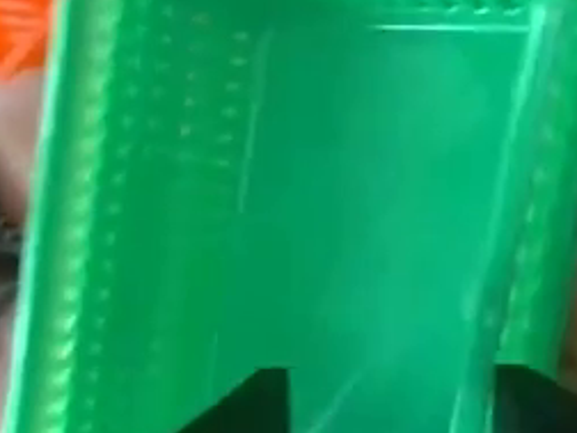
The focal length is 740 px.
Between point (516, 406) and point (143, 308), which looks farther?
point (143, 308)

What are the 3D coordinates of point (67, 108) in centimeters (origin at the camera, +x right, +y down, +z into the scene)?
(-5.1, -2.5, 17.8)

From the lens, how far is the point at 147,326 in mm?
197

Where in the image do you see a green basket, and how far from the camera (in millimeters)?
[280, 154], 202 millimeters

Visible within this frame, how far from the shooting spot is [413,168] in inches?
7.06

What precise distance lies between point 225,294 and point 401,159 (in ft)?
0.207

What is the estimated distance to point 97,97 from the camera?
0.181m

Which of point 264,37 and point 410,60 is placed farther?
point 264,37

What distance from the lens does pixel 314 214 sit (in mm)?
194

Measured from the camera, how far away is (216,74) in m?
0.199

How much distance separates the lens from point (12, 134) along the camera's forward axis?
30.3cm

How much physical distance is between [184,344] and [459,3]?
11.2cm

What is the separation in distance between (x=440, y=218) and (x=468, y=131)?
21 millimetres

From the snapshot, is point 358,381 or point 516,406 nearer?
point 516,406

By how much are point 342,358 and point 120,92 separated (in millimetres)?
85

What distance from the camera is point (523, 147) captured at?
10.5 cm

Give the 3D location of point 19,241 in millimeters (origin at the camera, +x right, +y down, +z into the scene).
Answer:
(-104, 10, 293)

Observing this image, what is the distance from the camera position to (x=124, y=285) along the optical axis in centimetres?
19.2
